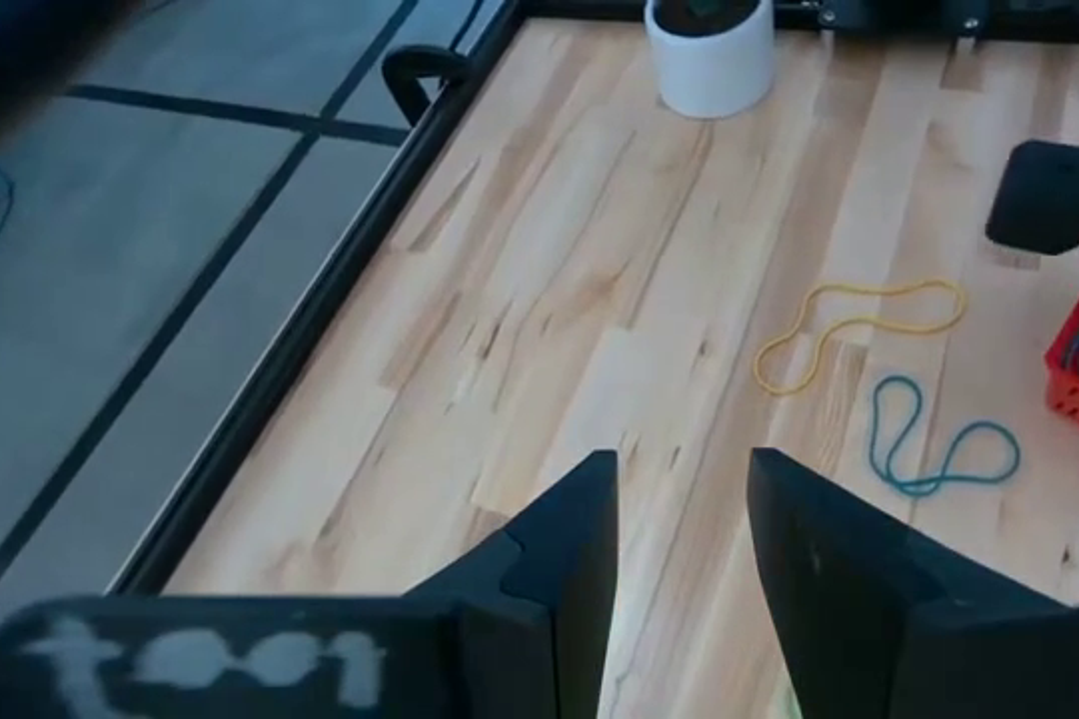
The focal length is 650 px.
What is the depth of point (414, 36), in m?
2.326
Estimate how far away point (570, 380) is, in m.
0.451
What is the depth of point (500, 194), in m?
0.552
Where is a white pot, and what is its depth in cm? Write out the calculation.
Pixel: (716, 68)
Edge pixels: (654, 59), (774, 59)
Size in pixels = 774 - 654 = 120 px
Physical size ≈ 9.6 cm
Depth = focal length × physical size / size in pixels = 650 × 9.6 / 120 = 52.0 cm
